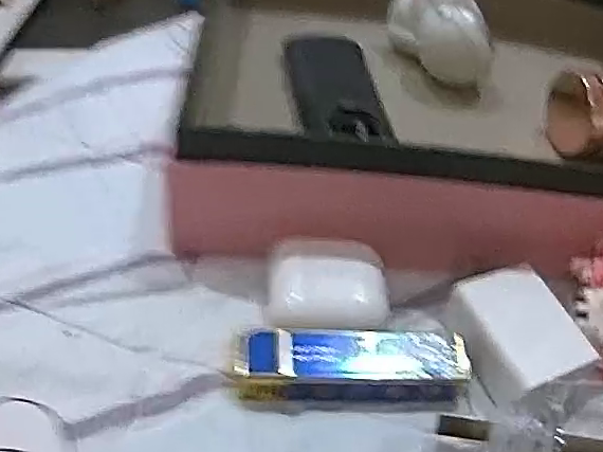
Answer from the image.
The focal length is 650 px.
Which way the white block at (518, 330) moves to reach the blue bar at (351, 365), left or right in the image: left.
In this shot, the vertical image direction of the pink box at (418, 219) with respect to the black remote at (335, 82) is down.
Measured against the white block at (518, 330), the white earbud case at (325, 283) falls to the left in the image.
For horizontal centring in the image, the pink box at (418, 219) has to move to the left.
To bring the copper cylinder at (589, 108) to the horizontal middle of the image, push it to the left.
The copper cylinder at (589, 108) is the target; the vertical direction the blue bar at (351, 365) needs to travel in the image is up.
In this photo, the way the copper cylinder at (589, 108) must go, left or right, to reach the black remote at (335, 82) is left.
